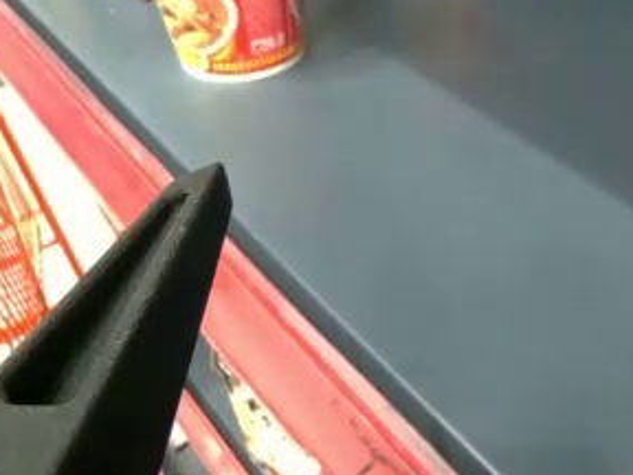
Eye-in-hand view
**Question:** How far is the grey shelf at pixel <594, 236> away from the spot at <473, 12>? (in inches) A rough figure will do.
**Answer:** 8 inches

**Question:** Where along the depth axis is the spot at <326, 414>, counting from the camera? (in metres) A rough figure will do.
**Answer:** 0.28 metres

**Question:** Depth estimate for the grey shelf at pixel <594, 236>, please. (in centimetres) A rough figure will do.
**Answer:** 29 centimetres

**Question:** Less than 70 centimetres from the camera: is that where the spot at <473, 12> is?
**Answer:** yes

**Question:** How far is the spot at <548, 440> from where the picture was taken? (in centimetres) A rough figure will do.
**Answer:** 23 centimetres

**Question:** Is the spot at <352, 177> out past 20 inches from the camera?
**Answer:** no

